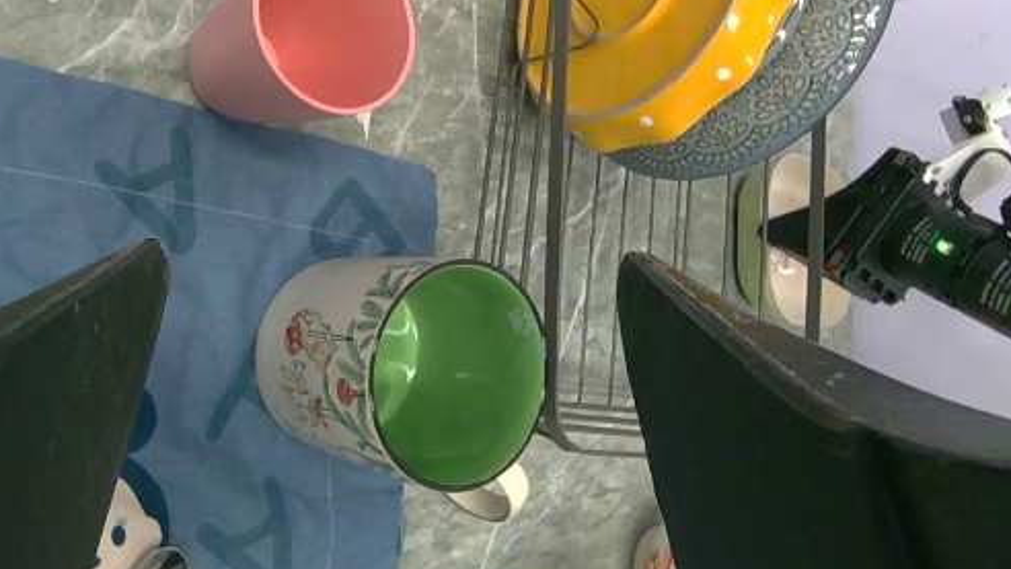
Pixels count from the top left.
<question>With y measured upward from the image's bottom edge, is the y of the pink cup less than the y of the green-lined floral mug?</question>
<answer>no</answer>
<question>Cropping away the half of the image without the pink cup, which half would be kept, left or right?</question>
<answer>left</answer>
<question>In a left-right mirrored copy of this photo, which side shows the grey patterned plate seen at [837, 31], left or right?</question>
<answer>left</answer>
